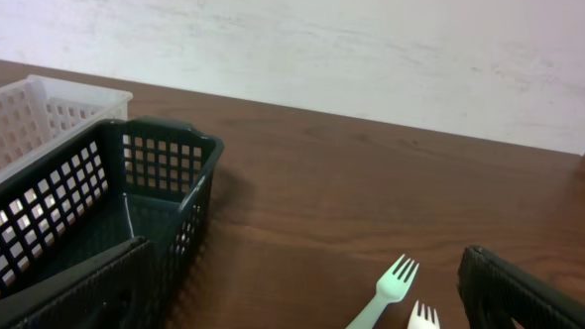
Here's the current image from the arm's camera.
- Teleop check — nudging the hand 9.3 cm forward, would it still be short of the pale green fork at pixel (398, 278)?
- Yes
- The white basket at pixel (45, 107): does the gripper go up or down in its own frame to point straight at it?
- For pointing at the white basket at pixel (45, 107), the required vertical shift in the gripper's own frame is down.
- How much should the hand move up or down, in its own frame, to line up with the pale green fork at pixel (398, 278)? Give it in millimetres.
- The up/down offset of the pale green fork at pixel (398, 278) from the tool axis, in the gripper frame, is 163 mm down.
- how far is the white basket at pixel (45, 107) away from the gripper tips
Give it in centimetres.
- 40.8 cm, roughly.
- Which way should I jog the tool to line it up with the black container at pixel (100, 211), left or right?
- Looks like left.
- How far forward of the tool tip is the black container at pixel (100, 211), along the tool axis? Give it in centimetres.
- 18.7 cm or so.
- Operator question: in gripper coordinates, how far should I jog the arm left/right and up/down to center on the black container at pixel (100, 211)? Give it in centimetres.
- It's 20.3 cm to the left and 11.5 cm down.
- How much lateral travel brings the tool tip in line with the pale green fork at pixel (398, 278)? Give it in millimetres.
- Roughly 85 mm to the right.
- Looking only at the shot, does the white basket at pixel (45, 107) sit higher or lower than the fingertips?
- The white basket at pixel (45, 107) is higher in the shot.
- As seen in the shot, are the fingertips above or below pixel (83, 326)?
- In the shot, the fingertips are above pixel (83, 326).
